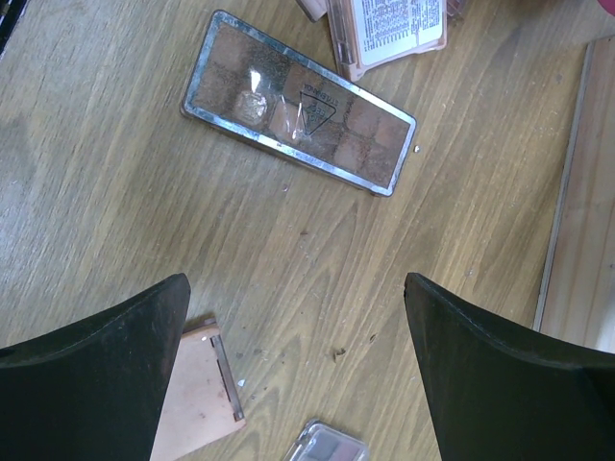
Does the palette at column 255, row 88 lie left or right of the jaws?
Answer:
Left
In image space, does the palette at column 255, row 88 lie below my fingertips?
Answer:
No
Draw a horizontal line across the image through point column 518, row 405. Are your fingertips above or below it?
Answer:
Above
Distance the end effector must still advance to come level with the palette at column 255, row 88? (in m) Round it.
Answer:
0.10 metres
